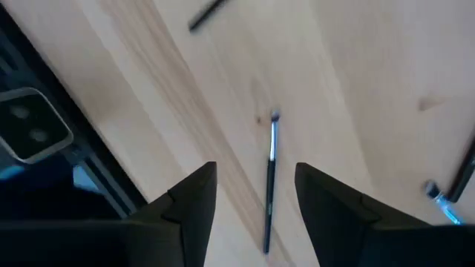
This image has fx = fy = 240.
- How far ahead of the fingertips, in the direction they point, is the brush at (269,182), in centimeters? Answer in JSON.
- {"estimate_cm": 8}
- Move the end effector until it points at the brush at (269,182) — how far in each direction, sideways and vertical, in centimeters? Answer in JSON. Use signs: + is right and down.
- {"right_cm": 2, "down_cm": 6}
